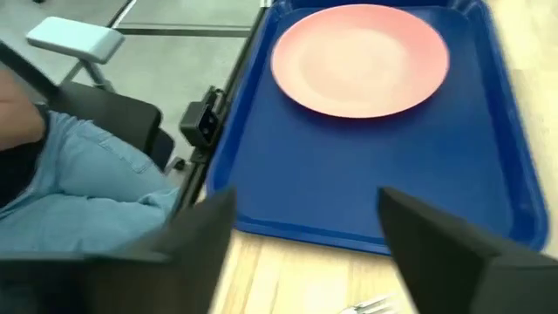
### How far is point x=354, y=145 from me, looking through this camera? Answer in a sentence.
The estimated depth of point x=354, y=145 from the camera is 14.4 inches.

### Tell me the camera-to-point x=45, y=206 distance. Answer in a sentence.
From the viewpoint of this photo, point x=45, y=206 is 22.7 inches away.

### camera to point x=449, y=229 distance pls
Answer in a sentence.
Measured from the camera, point x=449, y=229 is 2.9 inches away.

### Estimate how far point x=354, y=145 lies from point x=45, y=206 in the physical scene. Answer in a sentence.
distance from point x=45, y=206 to point x=354, y=145 is roughly 24.9 inches

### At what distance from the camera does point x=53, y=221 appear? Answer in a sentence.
Seen from the camera, point x=53, y=221 lies at a depth of 22.2 inches.

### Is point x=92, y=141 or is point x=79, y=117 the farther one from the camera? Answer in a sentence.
Looking at point x=92, y=141 and point x=79, y=117, the one further back is point x=79, y=117.

